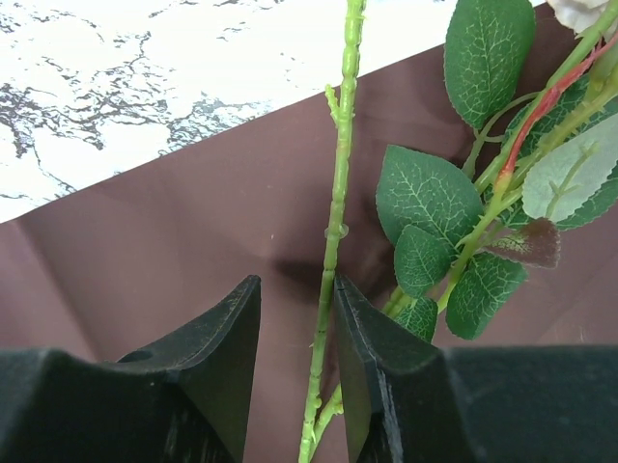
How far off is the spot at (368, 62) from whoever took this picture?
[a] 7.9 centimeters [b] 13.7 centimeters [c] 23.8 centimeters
b
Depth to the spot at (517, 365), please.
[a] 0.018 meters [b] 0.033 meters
b
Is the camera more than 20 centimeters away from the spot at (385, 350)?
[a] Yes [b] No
b
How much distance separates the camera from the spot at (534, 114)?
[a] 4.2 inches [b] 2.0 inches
a
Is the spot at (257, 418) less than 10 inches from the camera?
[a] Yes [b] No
a
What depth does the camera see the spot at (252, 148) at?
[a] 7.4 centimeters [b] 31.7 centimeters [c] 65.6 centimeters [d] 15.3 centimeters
d
